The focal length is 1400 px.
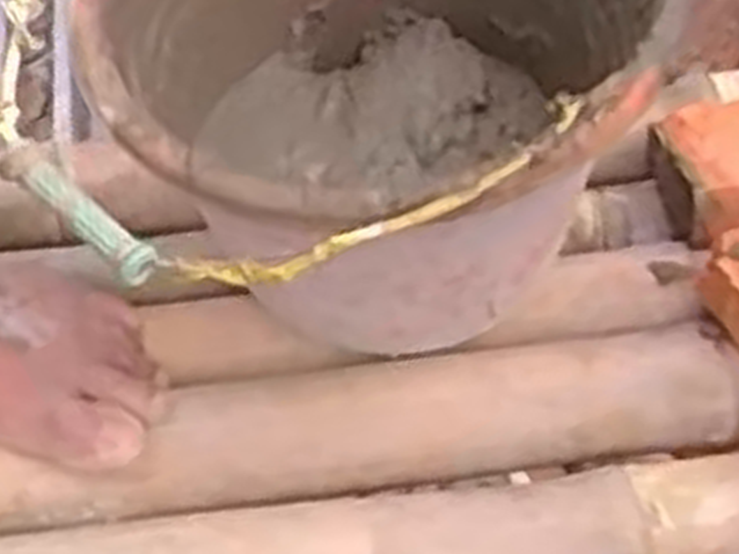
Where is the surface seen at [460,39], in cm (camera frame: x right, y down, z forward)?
(5.2, -13.8, 81.0)

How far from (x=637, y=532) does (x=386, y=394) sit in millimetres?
151

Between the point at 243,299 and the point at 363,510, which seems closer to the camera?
the point at 363,510

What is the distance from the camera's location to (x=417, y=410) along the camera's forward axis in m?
0.739

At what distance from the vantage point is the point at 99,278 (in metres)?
0.772

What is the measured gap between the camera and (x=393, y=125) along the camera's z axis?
0.772 metres

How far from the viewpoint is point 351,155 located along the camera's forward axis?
76.4cm

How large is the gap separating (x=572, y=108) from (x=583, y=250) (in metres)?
0.252

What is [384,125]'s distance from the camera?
77.2 centimetres

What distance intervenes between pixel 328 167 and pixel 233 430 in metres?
0.153

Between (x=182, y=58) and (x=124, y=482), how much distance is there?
8.74 inches

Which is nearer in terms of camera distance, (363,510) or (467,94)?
(363,510)

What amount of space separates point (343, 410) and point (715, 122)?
28.6cm

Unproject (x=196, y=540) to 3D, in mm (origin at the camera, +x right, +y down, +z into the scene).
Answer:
(-84, 128, 691)

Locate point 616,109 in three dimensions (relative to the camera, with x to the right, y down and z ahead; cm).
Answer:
(10.4, -7.1, 58.6)

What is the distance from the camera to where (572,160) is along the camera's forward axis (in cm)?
58.9

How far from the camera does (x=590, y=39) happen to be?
2.451ft

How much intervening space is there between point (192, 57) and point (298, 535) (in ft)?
0.844

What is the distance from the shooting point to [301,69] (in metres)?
0.824

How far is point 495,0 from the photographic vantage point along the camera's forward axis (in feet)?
2.586
